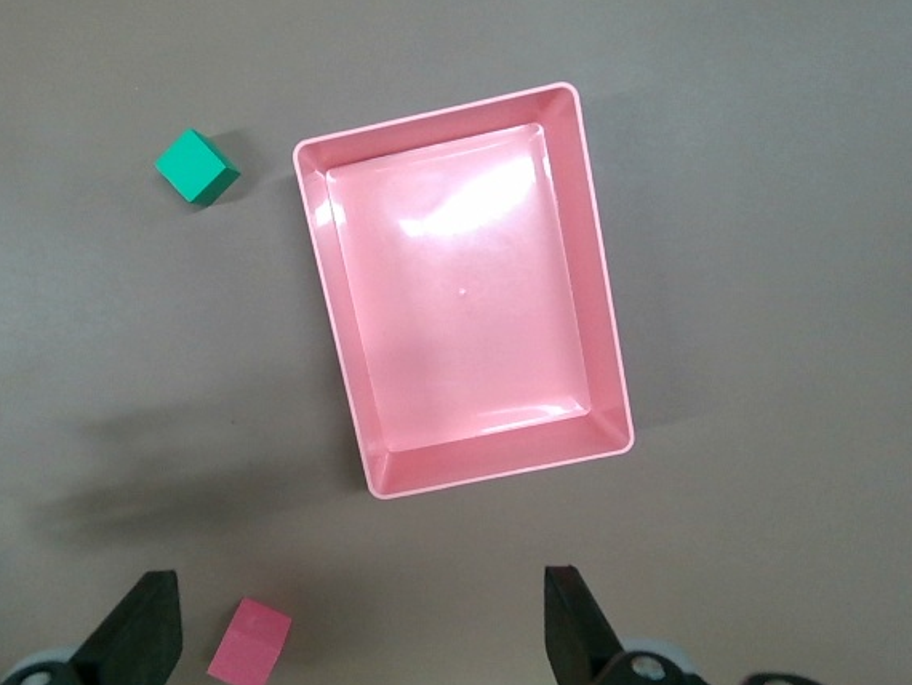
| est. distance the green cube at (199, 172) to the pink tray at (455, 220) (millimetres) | 246 |
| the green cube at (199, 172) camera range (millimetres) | 568 |
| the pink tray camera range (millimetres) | 615 |
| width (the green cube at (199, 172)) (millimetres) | 60 |
